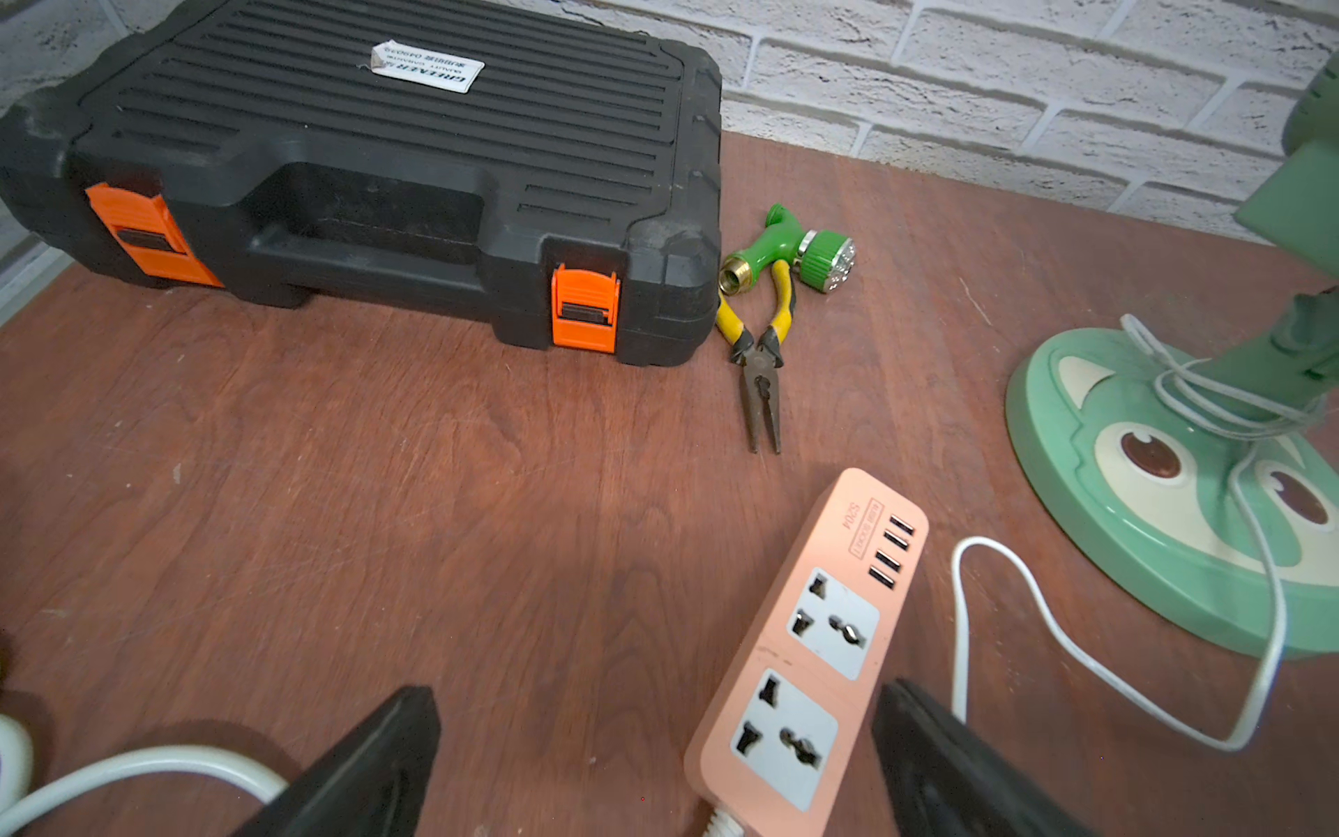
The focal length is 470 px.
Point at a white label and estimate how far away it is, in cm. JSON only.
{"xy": [443, 71], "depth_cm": 28.8}
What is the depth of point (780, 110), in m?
0.48
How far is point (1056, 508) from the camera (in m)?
0.28
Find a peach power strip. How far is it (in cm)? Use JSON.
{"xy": [774, 739], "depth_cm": 17.6}
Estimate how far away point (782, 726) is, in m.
0.18
